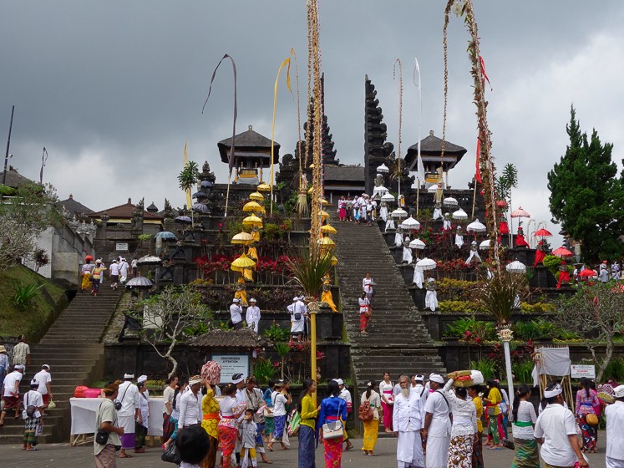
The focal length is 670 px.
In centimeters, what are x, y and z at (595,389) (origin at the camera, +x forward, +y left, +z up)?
(1332, -575, -317)

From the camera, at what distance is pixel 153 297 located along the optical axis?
69.3ft

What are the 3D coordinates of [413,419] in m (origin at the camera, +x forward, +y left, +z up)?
(10.67, -1.62, -2.98)

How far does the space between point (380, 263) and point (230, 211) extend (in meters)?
12.5

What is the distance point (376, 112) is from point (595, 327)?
102 feet

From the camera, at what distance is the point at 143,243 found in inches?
1536

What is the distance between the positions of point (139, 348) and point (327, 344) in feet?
18.1

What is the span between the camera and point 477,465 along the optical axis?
1009 centimetres

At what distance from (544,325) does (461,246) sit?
978 centimetres

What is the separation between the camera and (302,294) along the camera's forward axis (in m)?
23.2

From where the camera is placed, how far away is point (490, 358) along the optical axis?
1971 centimetres

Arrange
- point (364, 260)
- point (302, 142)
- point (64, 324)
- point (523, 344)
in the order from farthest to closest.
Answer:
point (302, 142) → point (364, 260) → point (64, 324) → point (523, 344)

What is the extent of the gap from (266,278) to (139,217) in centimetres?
2090

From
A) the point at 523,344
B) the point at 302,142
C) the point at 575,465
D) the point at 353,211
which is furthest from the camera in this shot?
the point at 302,142

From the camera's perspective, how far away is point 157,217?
173 ft

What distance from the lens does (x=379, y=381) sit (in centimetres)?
1758

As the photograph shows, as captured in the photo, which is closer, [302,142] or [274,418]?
[274,418]

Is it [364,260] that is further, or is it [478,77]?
[364,260]

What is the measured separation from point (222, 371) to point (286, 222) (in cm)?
1658

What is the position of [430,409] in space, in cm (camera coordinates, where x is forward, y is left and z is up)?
(989, -177, -261)

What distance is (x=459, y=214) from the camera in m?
34.4

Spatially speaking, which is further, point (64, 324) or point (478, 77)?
point (64, 324)

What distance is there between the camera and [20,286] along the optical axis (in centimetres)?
2366
